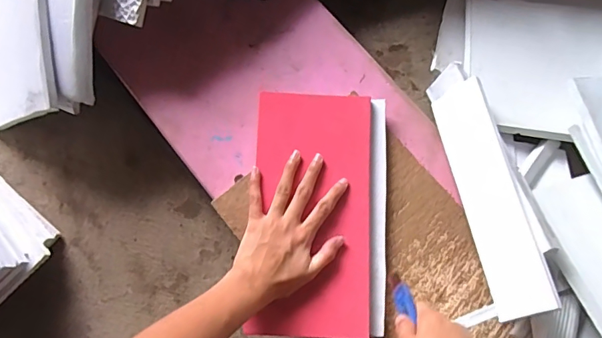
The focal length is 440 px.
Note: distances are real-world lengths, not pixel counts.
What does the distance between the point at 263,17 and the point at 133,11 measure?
168 millimetres

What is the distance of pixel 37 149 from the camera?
23.74 inches

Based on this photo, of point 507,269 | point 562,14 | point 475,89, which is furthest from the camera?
point 562,14

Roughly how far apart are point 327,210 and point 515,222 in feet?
0.628

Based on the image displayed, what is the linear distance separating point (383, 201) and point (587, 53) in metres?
0.331

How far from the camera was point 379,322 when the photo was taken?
46.7cm

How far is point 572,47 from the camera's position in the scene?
56.0cm

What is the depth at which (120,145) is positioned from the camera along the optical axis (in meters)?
0.608

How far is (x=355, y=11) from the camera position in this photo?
0.662m

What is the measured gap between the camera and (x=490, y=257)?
1.489ft

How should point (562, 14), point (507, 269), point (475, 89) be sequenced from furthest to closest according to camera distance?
point (562, 14), point (475, 89), point (507, 269)

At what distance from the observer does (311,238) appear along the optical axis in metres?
0.471

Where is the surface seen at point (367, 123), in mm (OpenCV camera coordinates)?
(77, -53, 514)

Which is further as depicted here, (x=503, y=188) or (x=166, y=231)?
(x=166, y=231)

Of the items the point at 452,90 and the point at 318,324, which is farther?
the point at 452,90

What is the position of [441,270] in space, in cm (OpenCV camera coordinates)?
(16.1, 11.6, 49.8)

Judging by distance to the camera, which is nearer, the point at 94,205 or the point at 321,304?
the point at 321,304

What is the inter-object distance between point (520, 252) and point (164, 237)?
423 millimetres

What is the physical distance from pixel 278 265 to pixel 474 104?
0.293 m

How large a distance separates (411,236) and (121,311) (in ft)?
1.242

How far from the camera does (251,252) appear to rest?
0.457 m

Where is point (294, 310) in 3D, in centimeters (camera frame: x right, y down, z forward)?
(-0.7, 15.1, 46.6)

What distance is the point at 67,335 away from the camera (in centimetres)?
56.0
